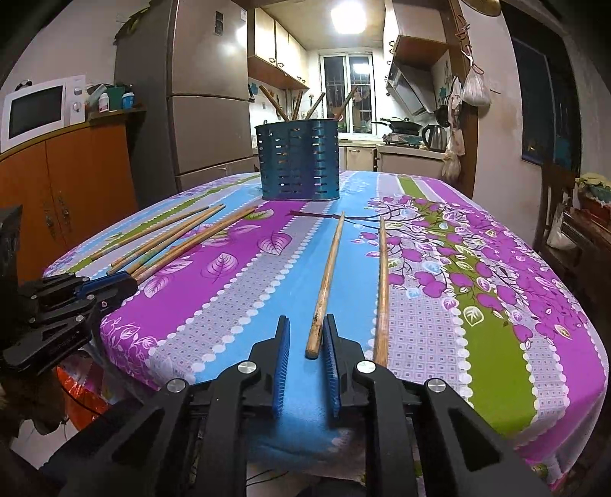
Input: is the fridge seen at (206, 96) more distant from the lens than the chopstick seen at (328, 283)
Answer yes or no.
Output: yes
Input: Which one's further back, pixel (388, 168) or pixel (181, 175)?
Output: pixel (388, 168)
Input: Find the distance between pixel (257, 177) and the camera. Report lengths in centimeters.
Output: approx. 70.0cm
